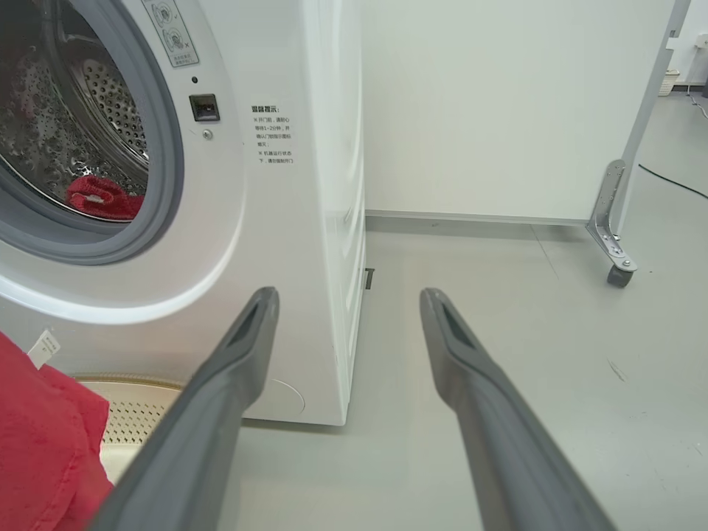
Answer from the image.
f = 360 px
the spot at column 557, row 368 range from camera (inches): 25.0
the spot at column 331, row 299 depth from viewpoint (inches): 14.5
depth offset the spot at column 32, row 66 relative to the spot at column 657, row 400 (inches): -3.2
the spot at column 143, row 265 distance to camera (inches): 15.1
